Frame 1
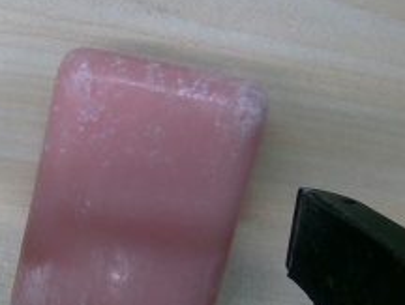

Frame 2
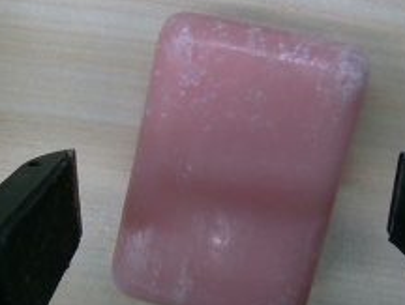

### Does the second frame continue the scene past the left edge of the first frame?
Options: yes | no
yes

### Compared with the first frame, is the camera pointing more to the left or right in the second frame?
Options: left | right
left

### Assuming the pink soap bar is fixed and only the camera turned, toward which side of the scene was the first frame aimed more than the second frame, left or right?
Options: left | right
right

